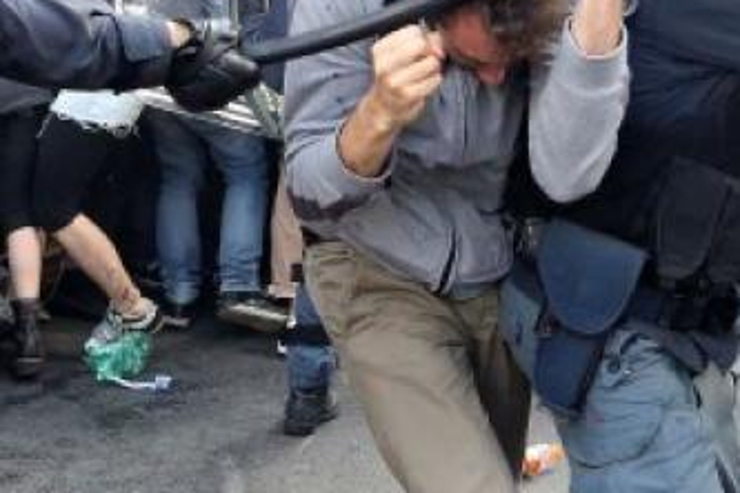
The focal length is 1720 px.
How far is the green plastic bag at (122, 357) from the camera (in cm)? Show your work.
Endpoints: (83, 357), (150, 357)
Actual span: about 21.3 cm
Span in the image = 150 - 83 = 67 px
Distance from the camera = focal length * actual span / span in the image = 1720 * 21.3 / 67 = 546.8 cm
